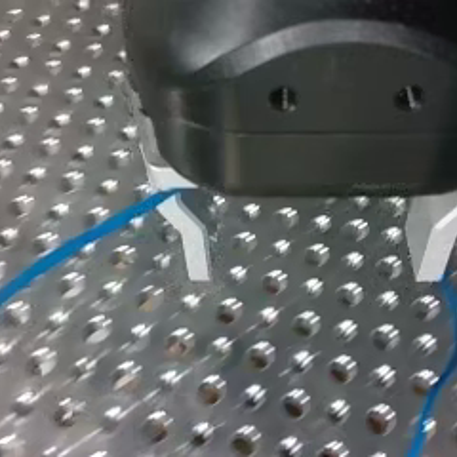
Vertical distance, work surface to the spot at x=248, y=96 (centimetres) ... 13.1
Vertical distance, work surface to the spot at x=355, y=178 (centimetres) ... 11.7
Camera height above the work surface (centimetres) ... 18.9
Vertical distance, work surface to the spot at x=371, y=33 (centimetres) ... 14.2
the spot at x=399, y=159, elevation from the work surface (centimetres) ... 12.1
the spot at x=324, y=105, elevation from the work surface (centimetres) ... 13.1
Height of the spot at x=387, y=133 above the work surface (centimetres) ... 12.6
